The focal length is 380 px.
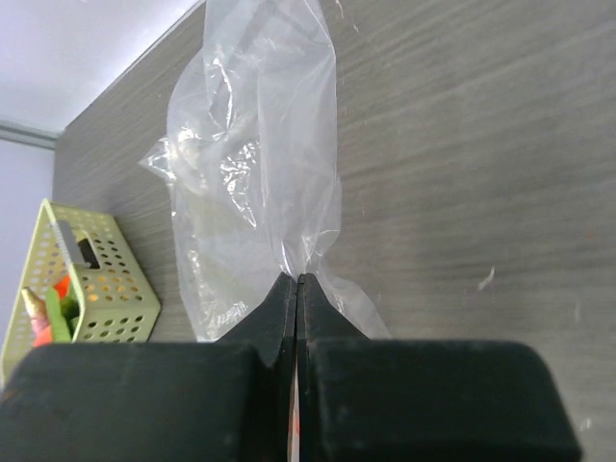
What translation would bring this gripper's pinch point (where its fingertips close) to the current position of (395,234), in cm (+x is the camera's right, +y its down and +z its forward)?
(5.8, -1.8, 8.0)

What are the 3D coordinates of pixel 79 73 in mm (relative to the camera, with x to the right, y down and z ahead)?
(-334, -242, 559)

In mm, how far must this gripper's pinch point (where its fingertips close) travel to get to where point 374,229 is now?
103

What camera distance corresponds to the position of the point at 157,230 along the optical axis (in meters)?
0.43

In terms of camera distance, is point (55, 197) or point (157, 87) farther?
point (55, 197)

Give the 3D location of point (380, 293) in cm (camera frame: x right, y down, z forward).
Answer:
(4.8, 3.6, 23.3)

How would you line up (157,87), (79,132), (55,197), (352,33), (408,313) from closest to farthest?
(408,313) → (352,33) → (157,87) → (79,132) → (55,197)

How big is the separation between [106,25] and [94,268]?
30.1cm

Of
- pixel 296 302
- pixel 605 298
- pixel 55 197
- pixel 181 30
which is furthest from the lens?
pixel 55 197

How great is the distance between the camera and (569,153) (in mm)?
172

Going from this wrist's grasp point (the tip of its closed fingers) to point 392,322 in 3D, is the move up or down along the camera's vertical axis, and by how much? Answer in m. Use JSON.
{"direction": "down", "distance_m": 0.035}

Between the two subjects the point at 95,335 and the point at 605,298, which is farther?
the point at 95,335

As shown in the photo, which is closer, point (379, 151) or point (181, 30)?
point (379, 151)

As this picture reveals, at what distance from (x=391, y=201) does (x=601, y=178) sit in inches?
4.04

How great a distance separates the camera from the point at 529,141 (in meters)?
0.18

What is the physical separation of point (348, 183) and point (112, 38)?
0.43m

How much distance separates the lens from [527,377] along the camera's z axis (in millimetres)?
33

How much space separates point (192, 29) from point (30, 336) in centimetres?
48.6

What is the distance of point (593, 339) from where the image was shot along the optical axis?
0.529 ft

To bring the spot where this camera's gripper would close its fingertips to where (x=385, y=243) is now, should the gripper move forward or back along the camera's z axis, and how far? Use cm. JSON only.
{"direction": "forward", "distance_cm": 8.3}

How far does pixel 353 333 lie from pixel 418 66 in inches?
7.68

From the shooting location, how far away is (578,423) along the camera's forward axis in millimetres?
163

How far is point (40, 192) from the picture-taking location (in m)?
0.75

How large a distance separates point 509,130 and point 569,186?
40 mm

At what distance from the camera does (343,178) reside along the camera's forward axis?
258mm

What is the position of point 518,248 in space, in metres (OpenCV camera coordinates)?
(0.105, 0.007, 0.183)

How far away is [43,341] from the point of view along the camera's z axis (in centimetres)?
46.8
